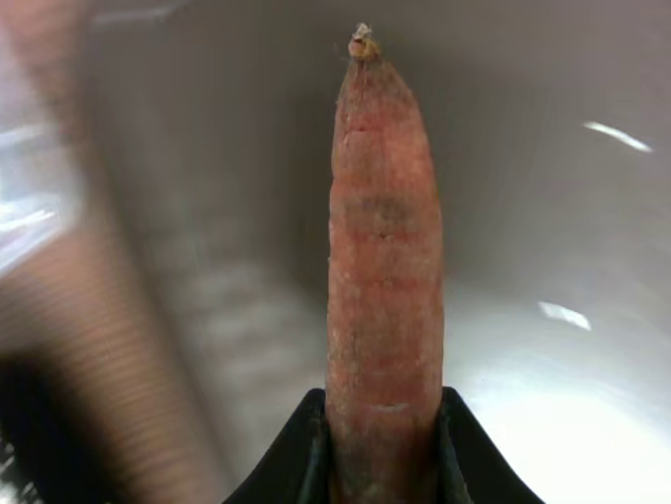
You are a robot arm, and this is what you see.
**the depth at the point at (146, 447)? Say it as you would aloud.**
twenty centimetres

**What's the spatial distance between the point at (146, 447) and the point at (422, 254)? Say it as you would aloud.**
seventeen centimetres

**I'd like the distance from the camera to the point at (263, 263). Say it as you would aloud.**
eighteen centimetres

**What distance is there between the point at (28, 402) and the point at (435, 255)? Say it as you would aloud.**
twenty-one centimetres

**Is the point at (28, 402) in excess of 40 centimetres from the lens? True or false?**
false

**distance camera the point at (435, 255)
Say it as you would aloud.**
eight centimetres

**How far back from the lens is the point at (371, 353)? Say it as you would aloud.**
eight centimetres

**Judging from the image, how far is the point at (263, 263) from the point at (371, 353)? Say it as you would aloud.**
eleven centimetres

